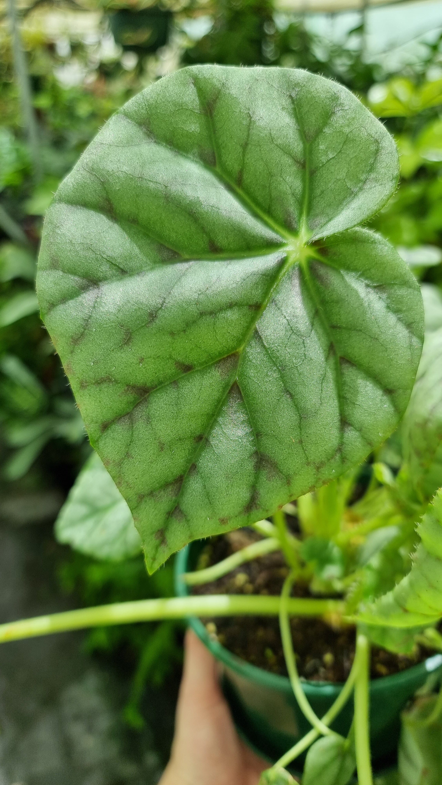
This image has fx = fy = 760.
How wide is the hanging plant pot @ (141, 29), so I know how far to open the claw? 24 centimeters
